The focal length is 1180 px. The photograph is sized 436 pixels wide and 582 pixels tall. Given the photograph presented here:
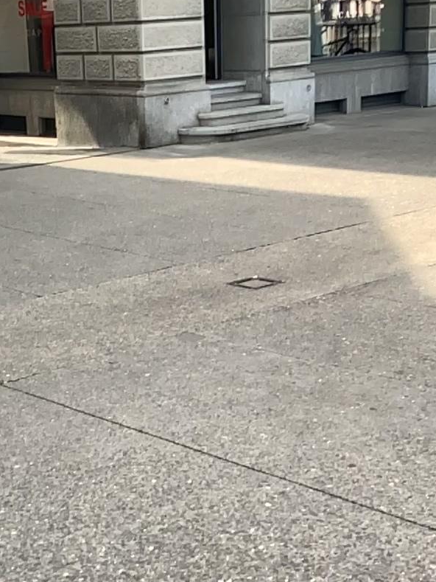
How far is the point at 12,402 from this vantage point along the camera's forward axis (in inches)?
185

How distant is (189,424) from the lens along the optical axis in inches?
171

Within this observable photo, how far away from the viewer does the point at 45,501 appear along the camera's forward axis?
369 centimetres

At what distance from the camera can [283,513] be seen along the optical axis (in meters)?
3.55

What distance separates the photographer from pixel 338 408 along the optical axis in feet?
14.6
